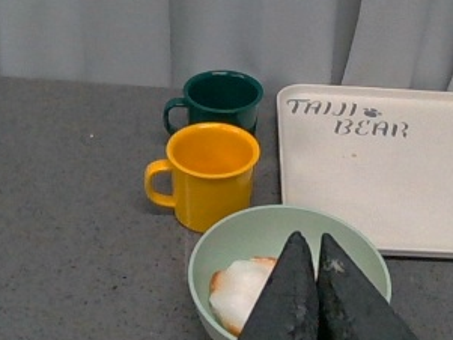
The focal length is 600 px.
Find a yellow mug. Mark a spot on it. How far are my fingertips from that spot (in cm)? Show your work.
Where the fingertips would meet: at (308, 251), depth ≈ 10.2 cm
Yellow mug: at (212, 157), depth ≈ 53.0 cm
Ahead = object depth − fingertip depth = 53.0 − 10.2 = 42.8 cm
Right of the fingertips ≈ -4.1 cm
Down from the fingertips ≈ -0.6 cm
Total distance = √(ahead² + right² + down²) = √(42.8² + (-4.1)² + (-0.6)²) = 43.0 cm
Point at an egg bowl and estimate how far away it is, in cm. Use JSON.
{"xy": [250, 232], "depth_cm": 45.4}
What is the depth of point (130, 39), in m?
0.695
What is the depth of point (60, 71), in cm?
72.4
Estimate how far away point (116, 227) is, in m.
0.515
